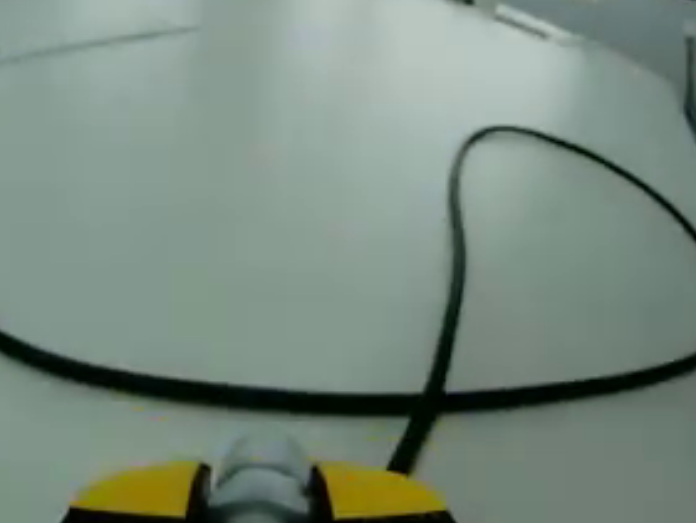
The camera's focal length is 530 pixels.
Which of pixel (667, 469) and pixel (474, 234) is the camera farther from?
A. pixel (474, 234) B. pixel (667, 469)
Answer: A. pixel (474, 234)
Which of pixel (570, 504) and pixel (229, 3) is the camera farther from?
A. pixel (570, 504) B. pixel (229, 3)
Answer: B. pixel (229, 3)
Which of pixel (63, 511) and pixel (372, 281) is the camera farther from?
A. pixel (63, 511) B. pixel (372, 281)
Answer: B. pixel (372, 281)
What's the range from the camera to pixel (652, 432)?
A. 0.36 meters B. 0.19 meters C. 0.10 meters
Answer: B. 0.19 meters
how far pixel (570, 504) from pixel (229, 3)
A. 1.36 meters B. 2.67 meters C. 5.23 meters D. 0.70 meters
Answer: D. 0.70 meters
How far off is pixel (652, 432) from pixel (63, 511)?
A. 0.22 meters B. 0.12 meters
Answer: A. 0.22 meters
